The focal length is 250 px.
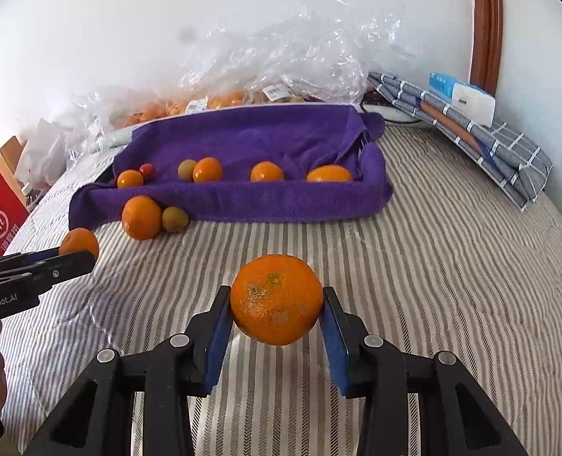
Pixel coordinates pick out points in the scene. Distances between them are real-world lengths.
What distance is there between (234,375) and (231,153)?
0.847 ft

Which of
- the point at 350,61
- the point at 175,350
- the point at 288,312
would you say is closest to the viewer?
the point at 175,350

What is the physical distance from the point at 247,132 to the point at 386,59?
9.29 inches

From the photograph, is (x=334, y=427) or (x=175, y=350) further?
(x=334, y=427)

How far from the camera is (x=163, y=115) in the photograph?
1.497 ft

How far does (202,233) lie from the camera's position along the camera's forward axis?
0.724 feet

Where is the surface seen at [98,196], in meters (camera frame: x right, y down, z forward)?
(-0.209, -0.037, 0.233)

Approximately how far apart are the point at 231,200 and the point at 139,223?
8.7cm

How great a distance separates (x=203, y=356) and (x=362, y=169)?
0.717 feet

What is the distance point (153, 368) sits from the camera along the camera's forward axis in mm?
60

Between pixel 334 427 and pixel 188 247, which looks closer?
pixel 334 427

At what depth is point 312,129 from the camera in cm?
32.9

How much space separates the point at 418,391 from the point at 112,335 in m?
0.198

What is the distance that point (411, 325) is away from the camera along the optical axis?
14.2 centimetres

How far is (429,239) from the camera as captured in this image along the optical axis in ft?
0.627

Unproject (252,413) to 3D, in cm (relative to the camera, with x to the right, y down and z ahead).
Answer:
(-1.6, 10.5, 11.5)

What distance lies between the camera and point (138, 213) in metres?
0.200

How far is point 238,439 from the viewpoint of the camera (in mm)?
103

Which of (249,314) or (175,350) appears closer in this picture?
(175,350)

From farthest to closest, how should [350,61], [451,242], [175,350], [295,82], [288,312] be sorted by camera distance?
[295,82], [350,61], [451,242], [288,312], [175,350]

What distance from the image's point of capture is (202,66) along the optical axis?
0.431 meters

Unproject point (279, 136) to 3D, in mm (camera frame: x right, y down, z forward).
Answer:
(-1, -122, 323)

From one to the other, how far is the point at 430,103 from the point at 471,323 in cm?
29.1
